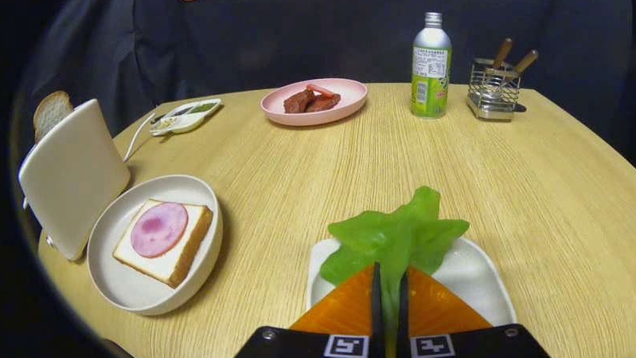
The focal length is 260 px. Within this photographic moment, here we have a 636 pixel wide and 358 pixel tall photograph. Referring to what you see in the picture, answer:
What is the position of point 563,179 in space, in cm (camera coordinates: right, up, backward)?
(30.2, -0.8, -22.1)

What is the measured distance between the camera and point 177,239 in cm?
21.7

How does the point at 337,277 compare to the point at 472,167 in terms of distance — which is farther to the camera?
the point at 472,167

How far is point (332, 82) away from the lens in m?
0.558

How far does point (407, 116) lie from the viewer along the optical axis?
0.440 meters

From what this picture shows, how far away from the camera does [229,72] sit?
2.652 ft

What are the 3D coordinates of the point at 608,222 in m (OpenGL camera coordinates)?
(0.304, -0.067, -0.144)

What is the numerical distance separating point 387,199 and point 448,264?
0.110 meters

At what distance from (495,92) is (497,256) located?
0.338 meters

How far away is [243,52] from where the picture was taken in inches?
28.99

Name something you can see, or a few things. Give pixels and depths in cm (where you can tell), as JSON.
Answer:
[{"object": "leafy greens", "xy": [396, 234]}, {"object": "pink plate", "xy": [345, 94], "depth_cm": 54.5}, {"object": "pale wood-grain table", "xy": [552, 198], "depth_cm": 20.5}, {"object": "bread", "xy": [164, 244]}, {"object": "white tray", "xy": [479, 277], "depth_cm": 14.8}]

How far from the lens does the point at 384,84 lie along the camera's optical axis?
25.03 inches

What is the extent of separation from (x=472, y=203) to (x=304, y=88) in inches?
18.80

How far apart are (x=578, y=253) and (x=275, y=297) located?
0.270 m

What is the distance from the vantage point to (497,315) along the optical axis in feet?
0.392

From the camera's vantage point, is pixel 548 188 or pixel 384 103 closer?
pixel 548 188

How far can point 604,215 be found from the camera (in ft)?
0.503

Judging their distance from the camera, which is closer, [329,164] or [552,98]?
[329,164]
